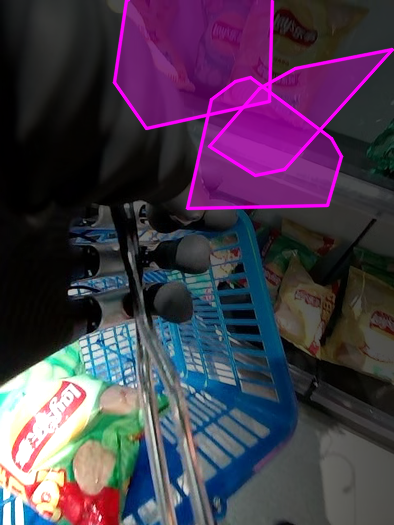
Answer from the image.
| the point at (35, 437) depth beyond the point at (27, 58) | 0.161 m |
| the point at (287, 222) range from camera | 0.596 m |
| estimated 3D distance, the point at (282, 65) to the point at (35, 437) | 0.608 m |
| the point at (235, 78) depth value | 0.489 m |
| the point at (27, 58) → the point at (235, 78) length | 0.549 m |
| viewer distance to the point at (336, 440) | 0.698 m |
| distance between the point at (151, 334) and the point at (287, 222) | 0.536 m |
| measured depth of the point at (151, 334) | 0.112 m |
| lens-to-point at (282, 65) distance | 0.458 m |
